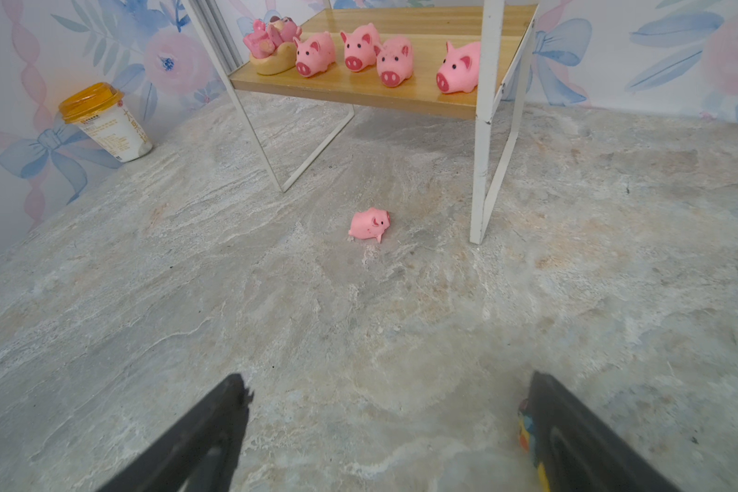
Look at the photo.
left or right of the gripper, the small pig at pixel [457, 73]?
right
From the fingertips, how far forward (along the gripper axis) is the small pig at pixel [457, 73]? In cm, please.
18.8
how far is the small pig at pixel [457, 73] off the gripper line vertically in the hand cam
In cm, please.
up 7.0
